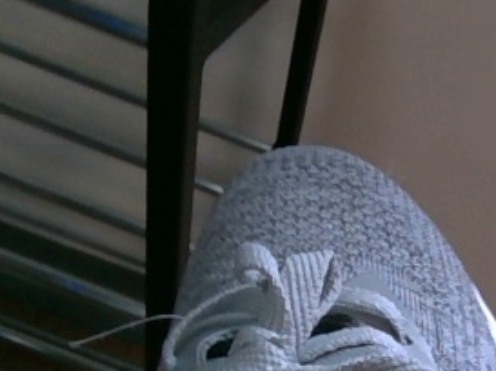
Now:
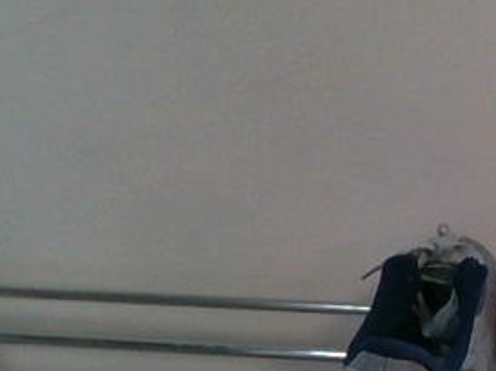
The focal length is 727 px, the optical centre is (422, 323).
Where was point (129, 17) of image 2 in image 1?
out of view
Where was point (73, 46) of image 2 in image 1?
out of view
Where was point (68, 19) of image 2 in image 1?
out of view
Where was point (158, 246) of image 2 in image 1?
hidden
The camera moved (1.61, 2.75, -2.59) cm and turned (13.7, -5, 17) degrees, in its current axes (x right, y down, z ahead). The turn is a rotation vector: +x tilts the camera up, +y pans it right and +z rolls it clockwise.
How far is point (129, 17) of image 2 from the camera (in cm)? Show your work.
In image 1: out of view, so can't triangulate
Depth by eye ≈ 47.5 cm
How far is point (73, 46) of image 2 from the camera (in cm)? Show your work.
In image 1: out of view, so can't triangulate
Depth by eye ≈ 48.8 cm
